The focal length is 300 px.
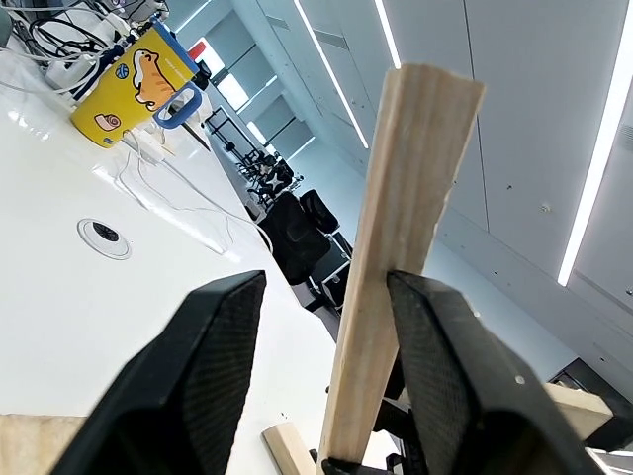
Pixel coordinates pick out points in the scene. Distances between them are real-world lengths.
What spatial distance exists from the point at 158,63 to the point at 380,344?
0.551m

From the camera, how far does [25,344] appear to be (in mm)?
193

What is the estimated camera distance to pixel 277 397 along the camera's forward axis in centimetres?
40.4

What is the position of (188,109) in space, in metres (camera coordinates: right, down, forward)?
(-0.256, -0.285, 0.571)

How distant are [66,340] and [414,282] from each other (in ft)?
0.848

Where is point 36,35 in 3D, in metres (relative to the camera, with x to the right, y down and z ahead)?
(-0.555, -0.434, 0.562)

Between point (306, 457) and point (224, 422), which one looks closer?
point (224, 422)

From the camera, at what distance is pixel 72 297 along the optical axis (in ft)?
0.818

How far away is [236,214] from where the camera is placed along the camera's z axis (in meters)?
0.950

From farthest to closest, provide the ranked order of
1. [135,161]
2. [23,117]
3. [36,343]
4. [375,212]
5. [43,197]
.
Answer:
[135,161] → [23,117] → [43,197] → [36,343] → [375,212]

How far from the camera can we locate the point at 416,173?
0.296 feet

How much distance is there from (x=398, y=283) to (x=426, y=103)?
0.167ft

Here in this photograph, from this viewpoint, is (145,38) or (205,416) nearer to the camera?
(205,416)

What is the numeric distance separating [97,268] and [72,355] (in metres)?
0.109

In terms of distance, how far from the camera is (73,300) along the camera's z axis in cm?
24.9

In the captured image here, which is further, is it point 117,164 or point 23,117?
point 117,164

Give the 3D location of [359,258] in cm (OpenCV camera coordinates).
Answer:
(1.3, 0.0, 10.3)

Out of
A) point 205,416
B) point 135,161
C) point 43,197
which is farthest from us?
point 135,161

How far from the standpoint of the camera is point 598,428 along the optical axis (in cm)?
14.7

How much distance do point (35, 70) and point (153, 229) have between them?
0.349 m

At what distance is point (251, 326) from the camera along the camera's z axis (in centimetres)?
8.9

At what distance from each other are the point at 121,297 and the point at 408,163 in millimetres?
311

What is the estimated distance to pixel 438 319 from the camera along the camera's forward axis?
62 mm
